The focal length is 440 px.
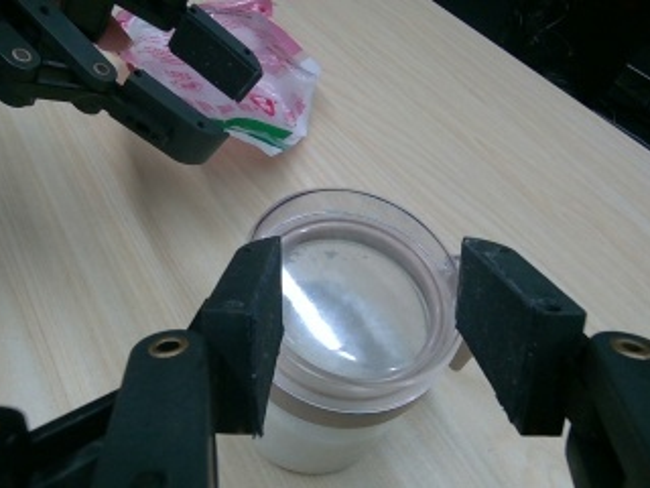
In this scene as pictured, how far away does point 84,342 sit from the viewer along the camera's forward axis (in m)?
0.222

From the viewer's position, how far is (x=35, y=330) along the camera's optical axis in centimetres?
22.2

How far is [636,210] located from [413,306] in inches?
12.18

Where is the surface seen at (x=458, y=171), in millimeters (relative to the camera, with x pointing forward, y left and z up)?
(355, -108, 58)

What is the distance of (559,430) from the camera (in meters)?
0.074

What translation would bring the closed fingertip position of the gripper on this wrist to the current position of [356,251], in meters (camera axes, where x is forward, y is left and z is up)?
(0.064, -0.002, 0.004)

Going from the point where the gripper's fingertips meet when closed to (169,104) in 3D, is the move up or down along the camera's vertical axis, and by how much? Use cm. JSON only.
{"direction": "up", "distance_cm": 5.7}

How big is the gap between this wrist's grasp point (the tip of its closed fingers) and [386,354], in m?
0.049

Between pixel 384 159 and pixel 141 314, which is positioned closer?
pixel 141 314

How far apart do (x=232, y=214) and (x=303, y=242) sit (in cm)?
12.9

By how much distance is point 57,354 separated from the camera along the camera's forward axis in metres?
0.216

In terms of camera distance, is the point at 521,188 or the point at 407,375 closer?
the point at 407,375

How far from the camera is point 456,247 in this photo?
303 mm

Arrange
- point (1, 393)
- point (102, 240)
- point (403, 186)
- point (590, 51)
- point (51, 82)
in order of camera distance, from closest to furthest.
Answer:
point (51, 82) → point (1, 393) → point (102, 240) → point (403, 186) → point (590, 51)

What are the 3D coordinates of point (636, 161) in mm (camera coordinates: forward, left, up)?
(413, -298, 79)

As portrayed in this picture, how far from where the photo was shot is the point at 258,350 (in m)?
0.076

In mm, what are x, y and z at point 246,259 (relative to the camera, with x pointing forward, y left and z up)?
(91, 16, -3)

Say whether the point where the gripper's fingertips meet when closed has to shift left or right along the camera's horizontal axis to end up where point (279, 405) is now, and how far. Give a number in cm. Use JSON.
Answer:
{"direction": "left", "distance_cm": 2.6}

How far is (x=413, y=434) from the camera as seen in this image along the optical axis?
22.0cm

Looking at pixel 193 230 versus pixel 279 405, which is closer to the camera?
pixel 279 405

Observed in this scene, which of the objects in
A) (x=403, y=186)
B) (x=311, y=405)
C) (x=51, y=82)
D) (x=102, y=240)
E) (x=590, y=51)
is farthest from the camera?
(x=590, y=51)

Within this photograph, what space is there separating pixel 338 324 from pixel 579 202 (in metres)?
0.296

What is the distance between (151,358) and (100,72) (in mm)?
126

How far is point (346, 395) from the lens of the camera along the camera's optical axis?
13.3 centimetres

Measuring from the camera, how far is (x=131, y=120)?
16.3 cm

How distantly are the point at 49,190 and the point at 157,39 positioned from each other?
14.0 centimetres

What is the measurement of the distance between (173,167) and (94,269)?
9.2 centimetres
